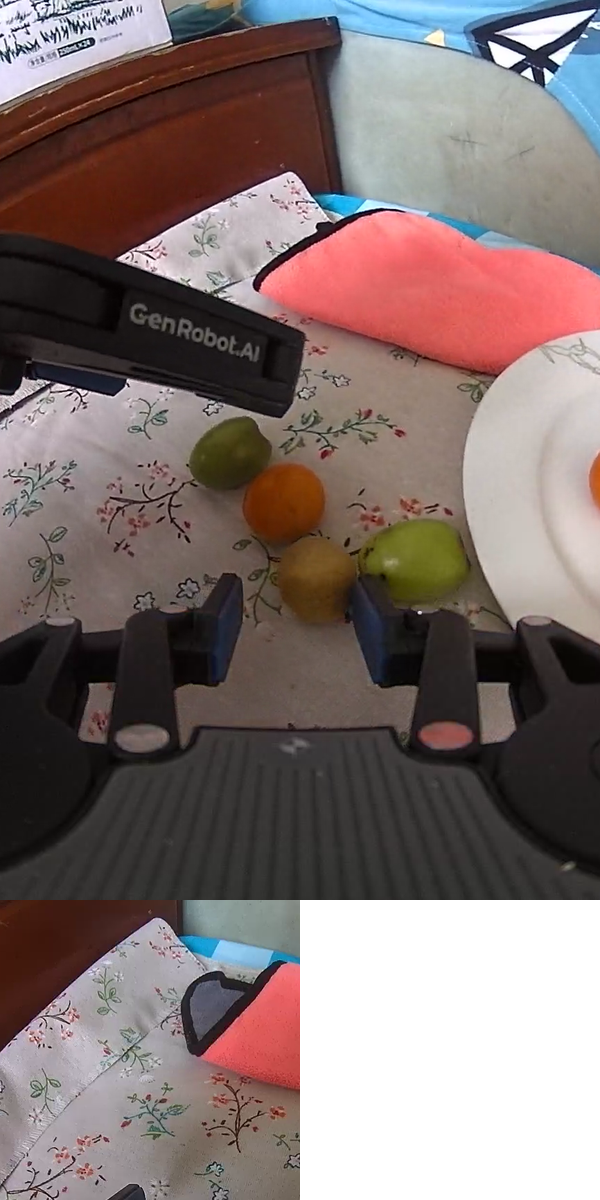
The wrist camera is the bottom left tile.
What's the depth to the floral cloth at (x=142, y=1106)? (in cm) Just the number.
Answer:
23.1
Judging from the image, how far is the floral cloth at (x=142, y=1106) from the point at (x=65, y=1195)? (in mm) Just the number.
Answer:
75
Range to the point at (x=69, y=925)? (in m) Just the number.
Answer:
0.264
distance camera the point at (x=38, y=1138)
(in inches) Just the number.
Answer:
8.9
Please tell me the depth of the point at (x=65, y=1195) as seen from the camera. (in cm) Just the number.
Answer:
19.2
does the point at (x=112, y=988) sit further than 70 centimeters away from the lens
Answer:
No.
